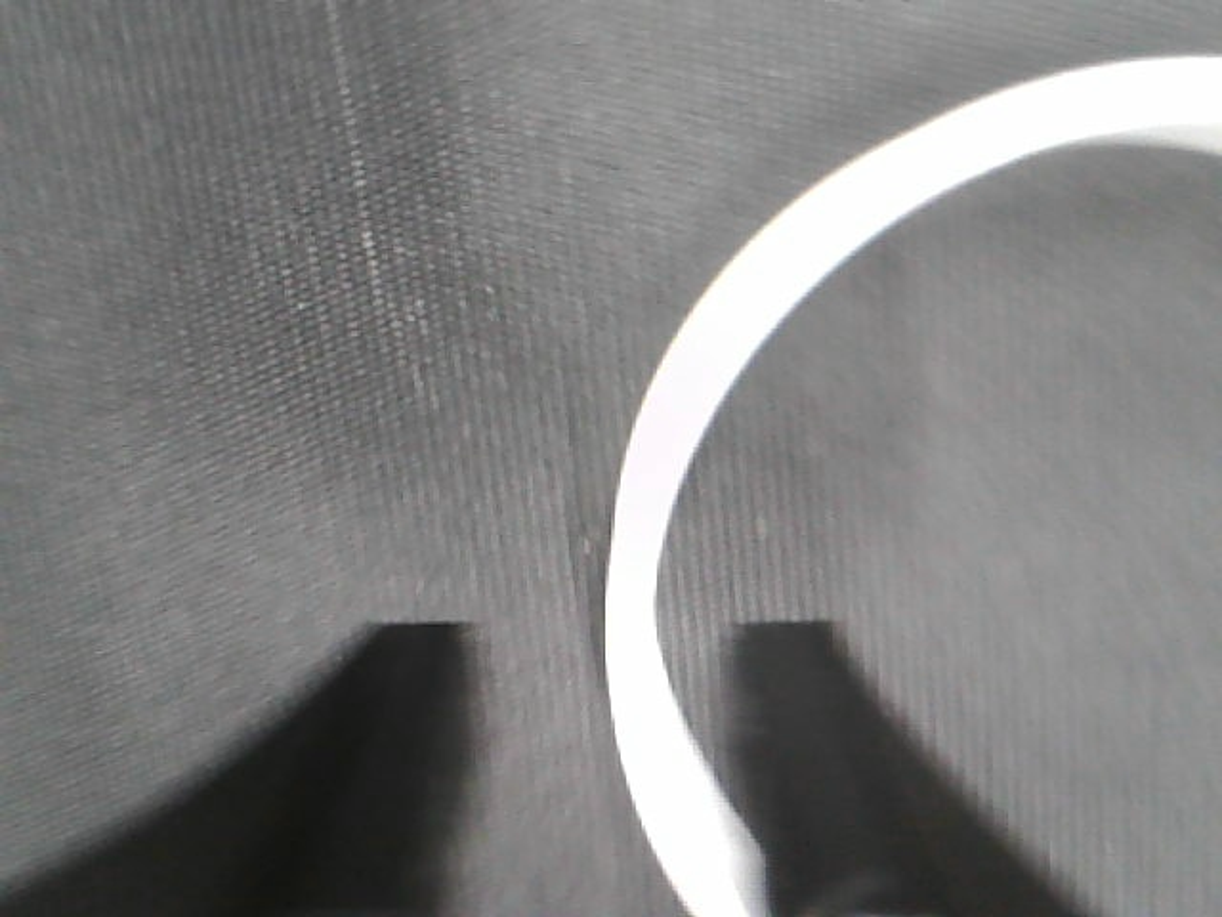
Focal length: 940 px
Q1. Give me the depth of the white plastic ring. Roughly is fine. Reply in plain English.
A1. Approximately 14 cm.

